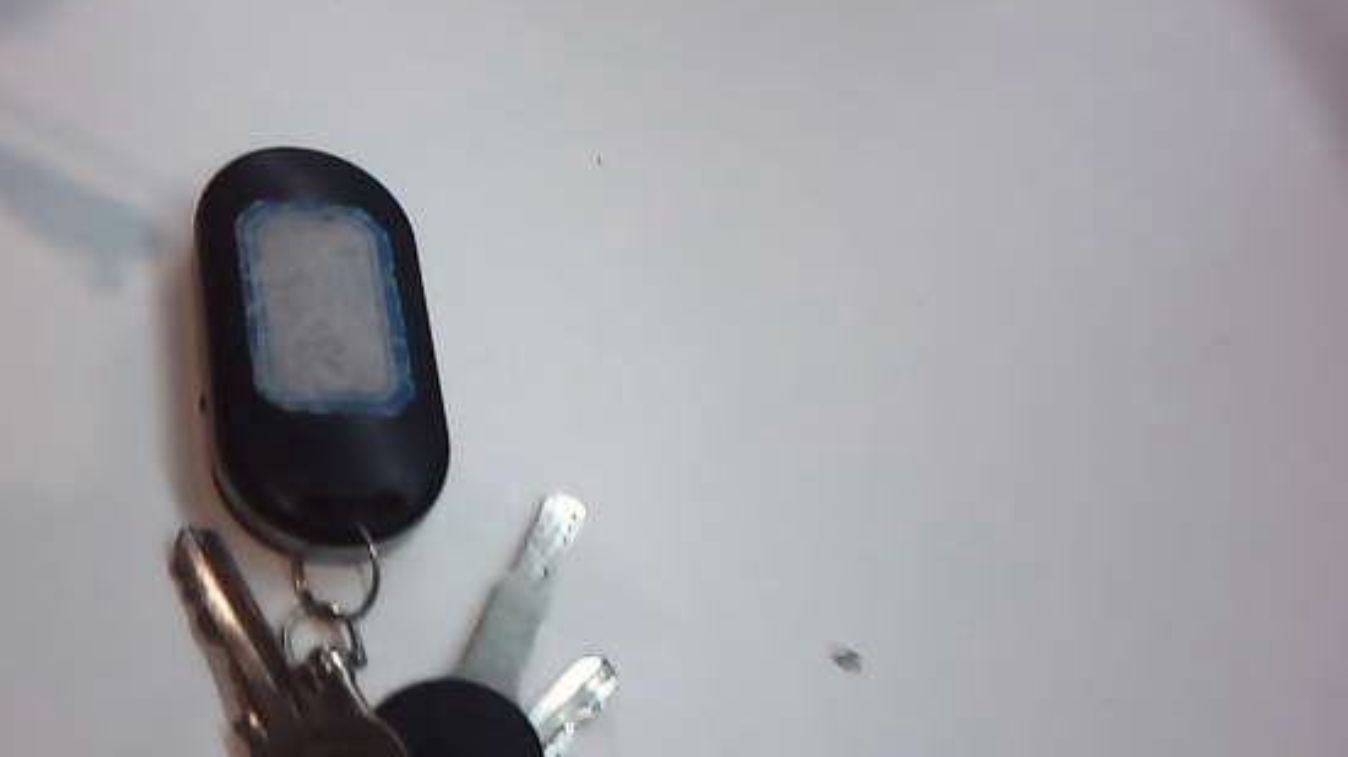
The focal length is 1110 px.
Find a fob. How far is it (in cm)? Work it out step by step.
Pixel: (322, 385)
Opposite edges: (208, 360), (429, 332)
Span in pixels = √((429 - 208)² + (360 - 332)²) = 223 px
Actual span ≈ 3.4 cm
Depth = focal length · actual span / span in pixels = 1110 · 3.4 / 223 = 16.9 cm
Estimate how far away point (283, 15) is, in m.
0.210
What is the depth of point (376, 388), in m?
0.168
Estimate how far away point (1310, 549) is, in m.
0.271
